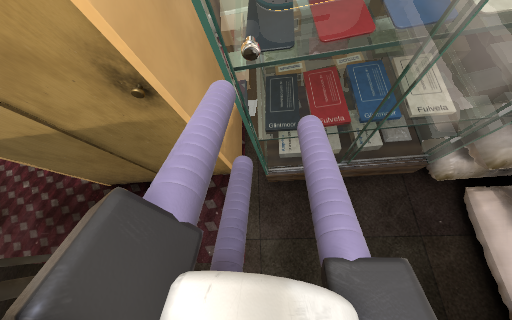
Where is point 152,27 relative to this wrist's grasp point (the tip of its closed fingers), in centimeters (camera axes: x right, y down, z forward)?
(-16.5, -18.4, 15.9)

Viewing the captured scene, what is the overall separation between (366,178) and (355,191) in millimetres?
69

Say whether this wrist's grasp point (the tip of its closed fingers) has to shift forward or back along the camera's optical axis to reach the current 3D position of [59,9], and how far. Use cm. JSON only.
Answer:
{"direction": "forward", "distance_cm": 7.5}

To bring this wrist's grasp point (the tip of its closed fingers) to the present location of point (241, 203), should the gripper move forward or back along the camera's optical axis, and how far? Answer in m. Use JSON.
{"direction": "back", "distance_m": 0.019}

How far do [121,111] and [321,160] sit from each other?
1.450 feet

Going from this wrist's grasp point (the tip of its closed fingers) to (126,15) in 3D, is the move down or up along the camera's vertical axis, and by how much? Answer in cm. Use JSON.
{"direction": "up", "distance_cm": 16.4}

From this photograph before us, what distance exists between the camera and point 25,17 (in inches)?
8.67

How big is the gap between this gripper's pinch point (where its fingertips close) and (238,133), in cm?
69.6

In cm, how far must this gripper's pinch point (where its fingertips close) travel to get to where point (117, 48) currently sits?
24.5

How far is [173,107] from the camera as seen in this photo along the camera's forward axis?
365mm

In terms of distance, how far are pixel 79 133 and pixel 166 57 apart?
33.5 centimetres

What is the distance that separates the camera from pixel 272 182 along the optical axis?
2.591 ft

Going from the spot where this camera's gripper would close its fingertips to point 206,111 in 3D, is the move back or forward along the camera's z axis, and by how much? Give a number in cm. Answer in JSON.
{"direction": "back", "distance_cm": 5.6}

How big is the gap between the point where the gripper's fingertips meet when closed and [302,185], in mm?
665

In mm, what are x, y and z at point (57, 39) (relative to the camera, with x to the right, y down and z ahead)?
(-258, -157, 246)

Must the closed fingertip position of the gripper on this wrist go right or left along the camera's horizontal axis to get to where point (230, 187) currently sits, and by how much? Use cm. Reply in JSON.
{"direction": "left", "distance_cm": 2.0}

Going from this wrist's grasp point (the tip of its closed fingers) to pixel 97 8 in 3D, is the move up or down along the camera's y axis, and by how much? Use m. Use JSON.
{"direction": "up", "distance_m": 0.141}

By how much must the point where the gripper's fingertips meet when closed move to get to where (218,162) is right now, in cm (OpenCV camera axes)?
(-13.8, 3.4, 54.5)

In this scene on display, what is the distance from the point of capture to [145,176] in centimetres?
79.0

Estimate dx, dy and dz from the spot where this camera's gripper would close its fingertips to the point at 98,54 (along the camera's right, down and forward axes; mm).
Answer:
(-225, -125, 128)
